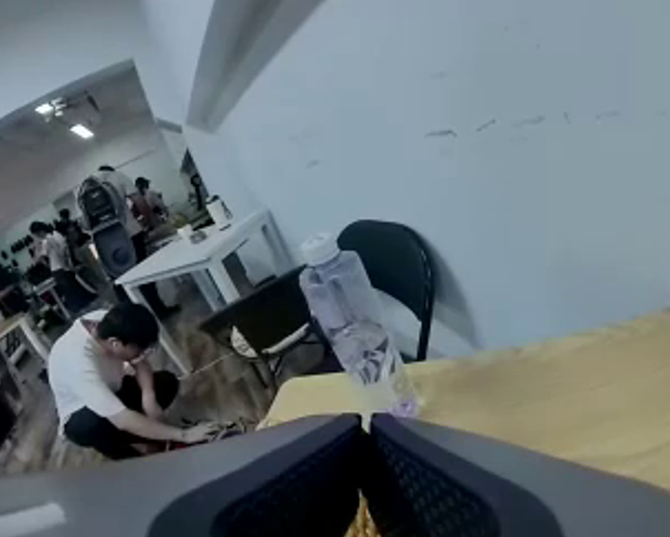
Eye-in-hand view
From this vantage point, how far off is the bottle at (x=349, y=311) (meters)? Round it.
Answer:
~0.32 meters
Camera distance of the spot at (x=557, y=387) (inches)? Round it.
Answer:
~12 inches
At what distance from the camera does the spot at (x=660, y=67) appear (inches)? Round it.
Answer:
~8 inches
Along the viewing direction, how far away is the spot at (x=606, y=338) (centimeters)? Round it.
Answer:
~32 centimeters
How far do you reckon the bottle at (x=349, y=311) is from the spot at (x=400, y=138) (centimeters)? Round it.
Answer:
~46 centimeters
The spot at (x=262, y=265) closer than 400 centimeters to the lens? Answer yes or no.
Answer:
yes
